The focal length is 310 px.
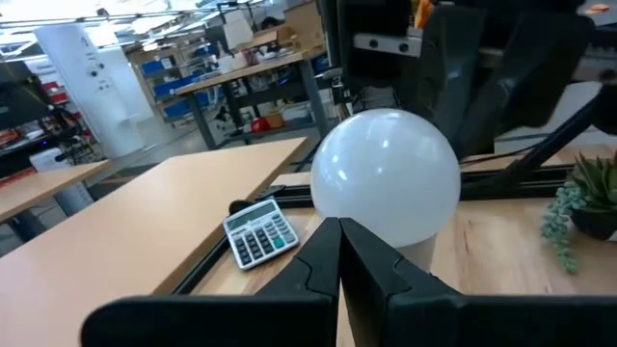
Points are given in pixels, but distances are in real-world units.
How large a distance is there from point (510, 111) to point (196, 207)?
2.766 feet

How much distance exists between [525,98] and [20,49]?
612.3 centimetres

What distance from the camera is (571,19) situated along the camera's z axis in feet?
0.446

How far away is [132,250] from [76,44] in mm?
5363

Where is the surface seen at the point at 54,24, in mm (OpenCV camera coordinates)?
(-3651, -2151, 4392)

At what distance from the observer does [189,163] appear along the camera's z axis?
1.351m

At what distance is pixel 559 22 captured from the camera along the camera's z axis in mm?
138

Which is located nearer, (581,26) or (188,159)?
(581,26)

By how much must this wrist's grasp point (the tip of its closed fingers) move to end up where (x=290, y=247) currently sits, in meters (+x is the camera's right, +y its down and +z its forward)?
(-0.048, 0.111, 0.461)

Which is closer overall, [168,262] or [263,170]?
[168,262]

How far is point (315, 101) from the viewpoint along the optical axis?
8.908ft

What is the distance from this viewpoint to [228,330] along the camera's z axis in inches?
1.36

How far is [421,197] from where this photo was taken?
0.348ft

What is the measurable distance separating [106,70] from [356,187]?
6.042 m

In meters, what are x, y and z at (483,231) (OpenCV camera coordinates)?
(0.267, 0.087, 0.482)

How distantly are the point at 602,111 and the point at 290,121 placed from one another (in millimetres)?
2955

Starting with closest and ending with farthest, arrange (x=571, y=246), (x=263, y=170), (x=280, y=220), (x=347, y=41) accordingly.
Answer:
1. (x=347, y=41)
2. (x=571, y=246)
3. (x=280, y=220)
4. (x=263, y=170)

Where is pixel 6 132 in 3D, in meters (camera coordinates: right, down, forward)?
(-2.297, -0.326, 2.329)

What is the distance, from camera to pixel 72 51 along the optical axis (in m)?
4.565

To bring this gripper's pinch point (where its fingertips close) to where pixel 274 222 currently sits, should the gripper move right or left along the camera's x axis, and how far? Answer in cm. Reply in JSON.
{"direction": "left", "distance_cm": 8.5}

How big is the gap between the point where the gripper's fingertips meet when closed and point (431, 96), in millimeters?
121

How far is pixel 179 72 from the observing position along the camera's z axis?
545.0 centimetres

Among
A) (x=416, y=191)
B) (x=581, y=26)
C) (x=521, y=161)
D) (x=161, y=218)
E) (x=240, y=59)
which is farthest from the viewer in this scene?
(x=240, y=59)

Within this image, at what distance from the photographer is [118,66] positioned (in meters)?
5.138

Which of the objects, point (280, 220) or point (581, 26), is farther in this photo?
point (280, 220)

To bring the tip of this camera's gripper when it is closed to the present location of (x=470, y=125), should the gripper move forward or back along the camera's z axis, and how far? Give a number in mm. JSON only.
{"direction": "forward", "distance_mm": 27}

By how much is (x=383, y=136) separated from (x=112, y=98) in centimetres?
593.5
